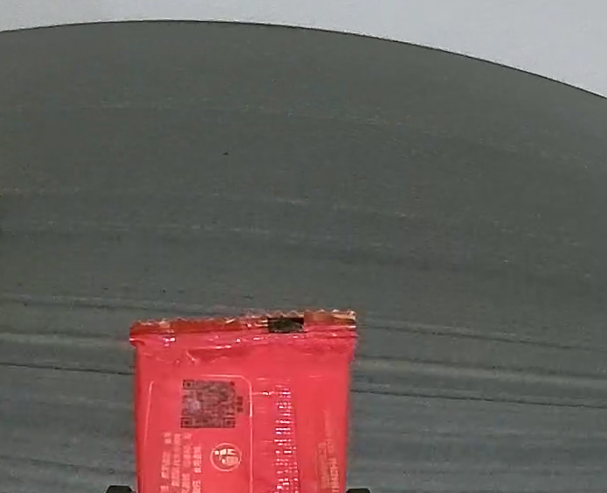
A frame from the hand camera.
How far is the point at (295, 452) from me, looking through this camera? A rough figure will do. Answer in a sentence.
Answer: From where the picture was taken, the point at (295, 452) is about 4 in away.
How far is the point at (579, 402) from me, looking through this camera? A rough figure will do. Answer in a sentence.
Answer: From where the picture was taken, the point at (579, 402) is about 7 in away.
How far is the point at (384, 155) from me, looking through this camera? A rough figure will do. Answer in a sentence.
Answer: From where the picture was taken, the point at (384, 155) is about 10 in away.
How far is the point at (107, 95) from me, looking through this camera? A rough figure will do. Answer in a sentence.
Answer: From where the picture was taken, the point at (107, 95) is about 11 in away.
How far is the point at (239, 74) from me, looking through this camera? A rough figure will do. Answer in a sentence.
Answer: From where the picture was taken, the point at (239, 74) is about 12 in away.
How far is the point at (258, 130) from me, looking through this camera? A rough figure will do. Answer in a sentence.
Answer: From where the picture was taken, the point at (258, 130) is about 10 in away.
